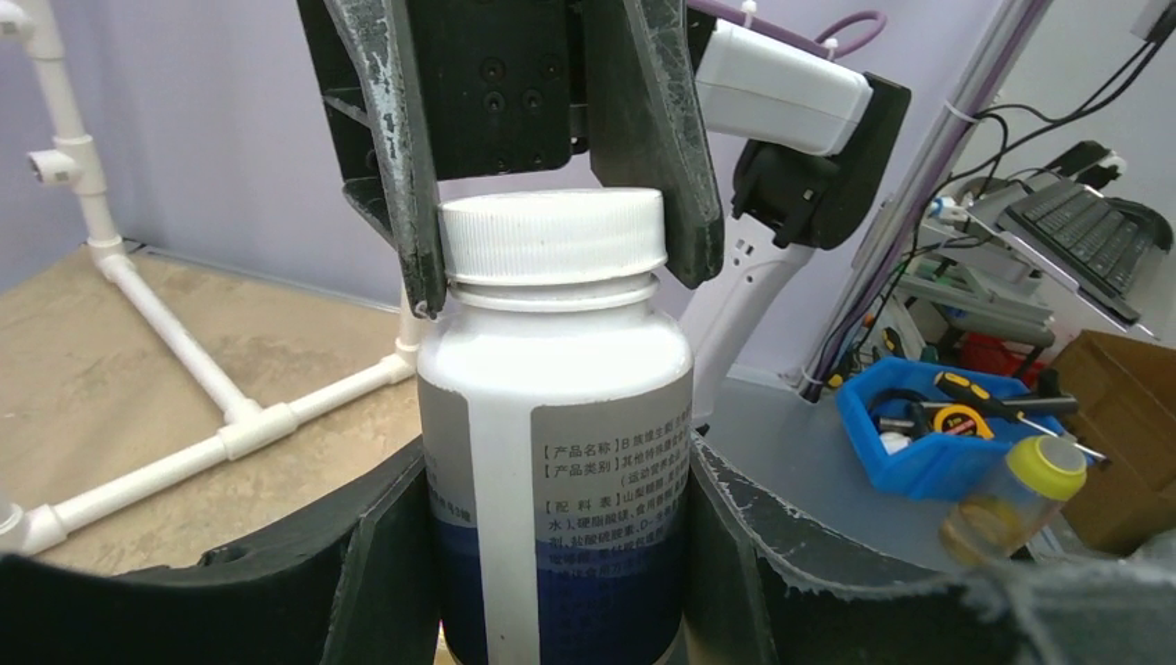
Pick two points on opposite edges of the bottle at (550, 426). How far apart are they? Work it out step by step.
Actual span ≈ 4.4 cm
Opposite edges: (423, 426), (688, 426)
Span in the image = 688 − 423 = 265 px
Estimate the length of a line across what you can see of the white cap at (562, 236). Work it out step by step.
Actual span ≈ 3.4 cm
Opposite edges: (445, 245), (664, 230)
Span in the image = √((664 − 445)² + (245 − 230)²) = 220 px
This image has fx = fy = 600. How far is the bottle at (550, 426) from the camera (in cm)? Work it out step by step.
Depth = focal length × actual span ÷ span in the image = 600 × 4.4 ÷ 265 = 10.0 cm
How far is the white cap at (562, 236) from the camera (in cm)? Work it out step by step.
Depth = focal length × actual span ÷ span in the image = 600 × 3.4 ÷ 220 = 9.3 cm
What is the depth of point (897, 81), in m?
0.650
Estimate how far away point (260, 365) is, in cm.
69.0
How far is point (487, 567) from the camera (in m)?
0.100
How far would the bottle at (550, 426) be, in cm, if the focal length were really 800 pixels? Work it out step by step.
Depth = focal length × actual span ÷ span in the image = 800 × 4.4 ÷ 265 = 13.3 cm
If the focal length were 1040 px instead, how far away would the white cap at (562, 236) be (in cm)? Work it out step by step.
Depth = focal length × actual span ÷ span in the image = 1040 × 3.4 ÷ 220 = 16.1 cm
